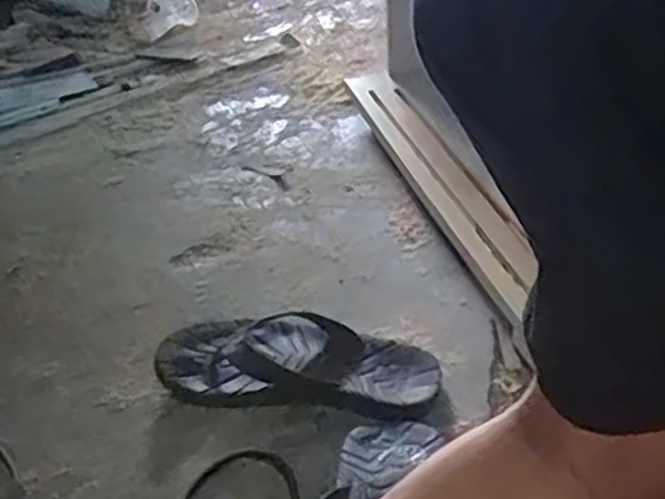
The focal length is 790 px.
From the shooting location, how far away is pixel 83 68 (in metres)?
1.500

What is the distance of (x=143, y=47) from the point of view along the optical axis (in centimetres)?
158.5

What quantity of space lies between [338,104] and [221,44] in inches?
15.77

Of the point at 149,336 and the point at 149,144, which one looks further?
the point at 149,144

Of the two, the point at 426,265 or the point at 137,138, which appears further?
the point at 137,138

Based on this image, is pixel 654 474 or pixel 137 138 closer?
pixel 654 474

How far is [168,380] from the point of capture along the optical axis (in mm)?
746

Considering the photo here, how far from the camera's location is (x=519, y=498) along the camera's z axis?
34.9cm

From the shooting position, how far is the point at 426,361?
761 millimetres

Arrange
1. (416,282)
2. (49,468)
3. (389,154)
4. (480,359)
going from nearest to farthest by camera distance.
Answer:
1. (49,468)
2. (480,359)
3. (416,282)
4. (389,154)

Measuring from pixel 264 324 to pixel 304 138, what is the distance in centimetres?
48.2

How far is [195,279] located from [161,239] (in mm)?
112

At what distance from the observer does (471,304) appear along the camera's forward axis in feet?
2.761

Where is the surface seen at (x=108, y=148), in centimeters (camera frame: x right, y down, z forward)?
(-35.1, -15.9, 122.8)

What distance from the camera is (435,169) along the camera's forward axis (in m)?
1.053

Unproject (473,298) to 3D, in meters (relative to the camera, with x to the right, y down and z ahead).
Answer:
(0.149, 0.052, 0.849)

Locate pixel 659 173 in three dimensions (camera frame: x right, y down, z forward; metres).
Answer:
(0.158, -0.037, 0.393)

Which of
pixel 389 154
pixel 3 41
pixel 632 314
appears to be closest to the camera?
pixel 632 314

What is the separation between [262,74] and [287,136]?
267mm

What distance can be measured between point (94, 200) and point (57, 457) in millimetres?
479

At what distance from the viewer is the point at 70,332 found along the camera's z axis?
0.843 meters

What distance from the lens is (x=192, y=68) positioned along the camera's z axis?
1.479 meters

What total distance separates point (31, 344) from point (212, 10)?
3.525 feet
